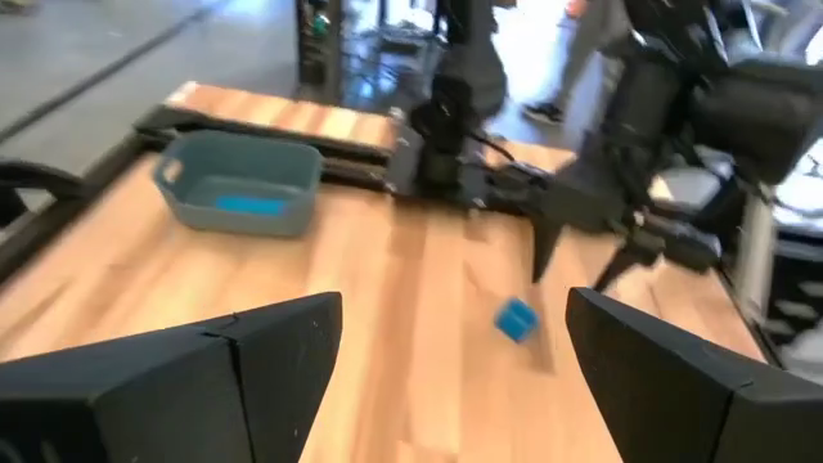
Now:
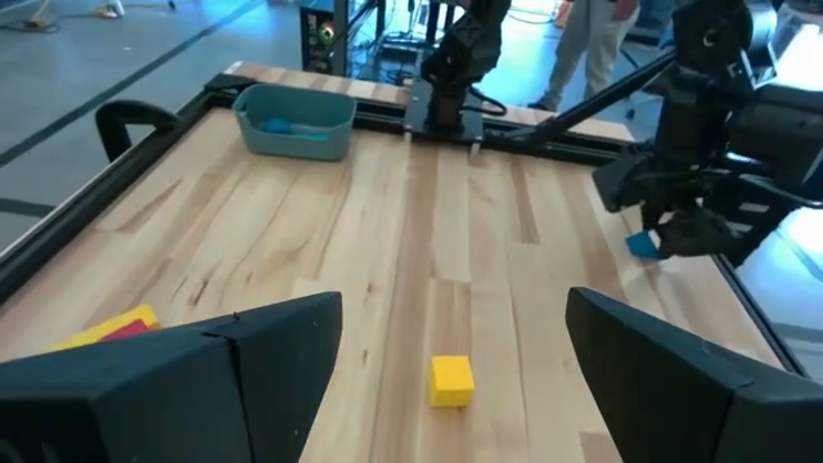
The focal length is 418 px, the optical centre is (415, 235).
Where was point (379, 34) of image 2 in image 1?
[382, 21]
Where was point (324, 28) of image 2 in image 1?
[320, 17]
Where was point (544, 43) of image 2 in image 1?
[556, 32]
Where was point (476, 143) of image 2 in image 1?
[475, 209]
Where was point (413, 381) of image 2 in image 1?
out of view
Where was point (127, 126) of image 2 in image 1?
[18, 190]
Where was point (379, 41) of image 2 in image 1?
[381, 32]
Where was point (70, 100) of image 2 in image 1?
[45, 92]
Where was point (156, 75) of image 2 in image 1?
[140, 64]
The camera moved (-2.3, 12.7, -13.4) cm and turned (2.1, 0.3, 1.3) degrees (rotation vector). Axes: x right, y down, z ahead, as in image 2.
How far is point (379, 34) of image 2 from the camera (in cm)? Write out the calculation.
Same point in image 1: (382, 21)
Lens distortion: small
Without the rotation = (382, 21) rotated by (-2.1, -0.3, -1.3) degrees = (376, 41)
Shift in y = 41 - 34 = 7 px, too small to triangulate
Depth ≈ 278.6 cm
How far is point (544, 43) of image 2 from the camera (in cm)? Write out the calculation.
Same point in image 1: (556, 32)
Lens distortion: small
Without the rotation = (556, 32) rotated by (-2.1, -0.3, -1.3) degrees = (547, 48)
Shift in y = 48 - 43 = 5 px, too small to triangulate
Depth ≈ 376.8 cm
